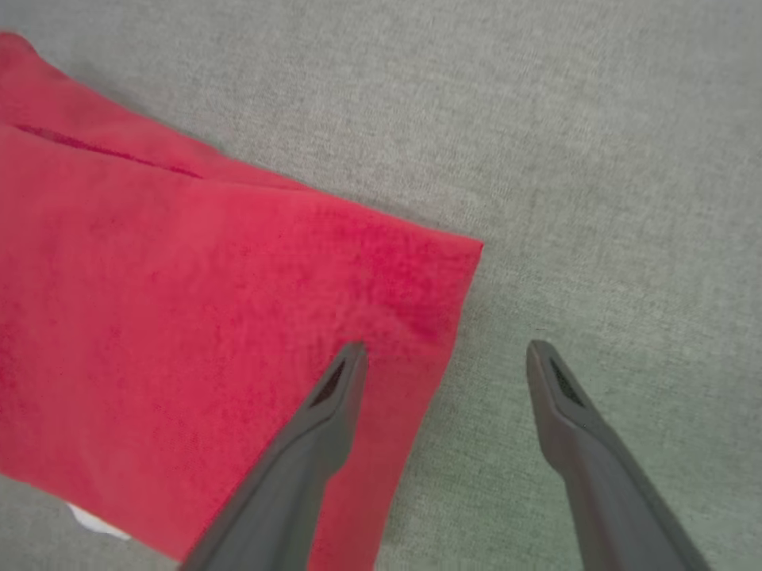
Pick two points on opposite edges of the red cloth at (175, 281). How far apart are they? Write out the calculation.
True size: about 13.2 cm
Edge pixels: (75, 505), (230, 159)
Apparent size = sqrt((230 - 75)^2 + (505 - 159)^2) = 379 px
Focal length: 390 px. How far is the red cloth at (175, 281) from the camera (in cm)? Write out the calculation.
Depth = focal length * true size / apparent size = 390 * 13.2 / 379 = 13.6 cm
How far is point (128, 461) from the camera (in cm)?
12.1
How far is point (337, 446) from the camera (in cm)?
8.1
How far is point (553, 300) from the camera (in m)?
0.147
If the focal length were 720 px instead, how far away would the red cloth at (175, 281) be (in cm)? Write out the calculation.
Depth = focal length * true size / apparent size = 720 * 13.2 / 379 = 25.1 cm
